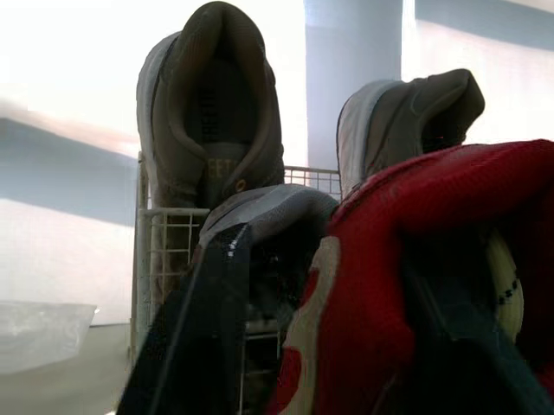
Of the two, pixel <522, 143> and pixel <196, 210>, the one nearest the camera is pixel <522, 143>.
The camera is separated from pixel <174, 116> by 18.1 cm.
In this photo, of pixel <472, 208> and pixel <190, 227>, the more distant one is pixel <190, 227>.
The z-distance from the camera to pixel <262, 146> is 19.8 cm.
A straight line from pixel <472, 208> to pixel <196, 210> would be 14.7 cm long.
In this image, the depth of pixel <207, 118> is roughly 19.8 cm.
